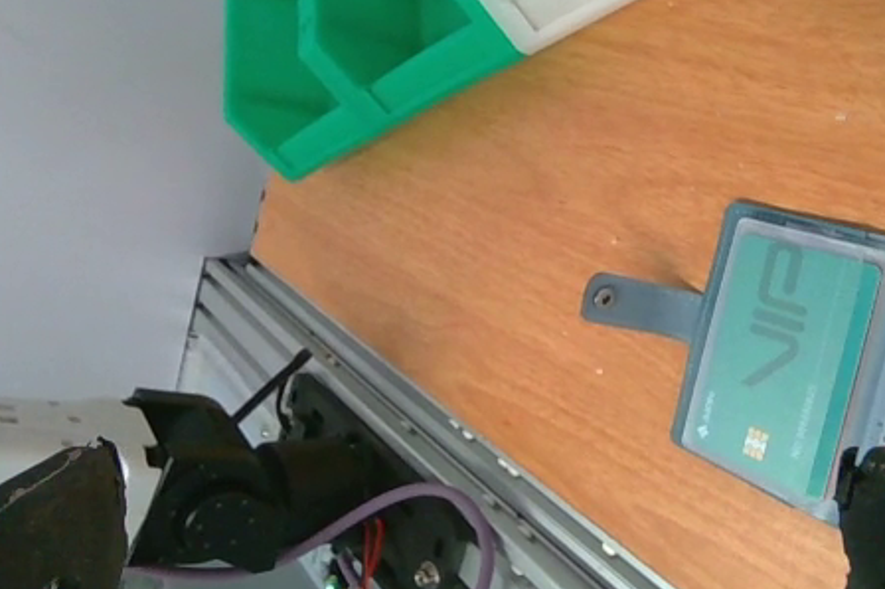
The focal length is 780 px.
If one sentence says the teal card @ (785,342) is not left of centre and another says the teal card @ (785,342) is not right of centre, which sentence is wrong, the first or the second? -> the second
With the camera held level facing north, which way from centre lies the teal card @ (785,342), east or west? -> east
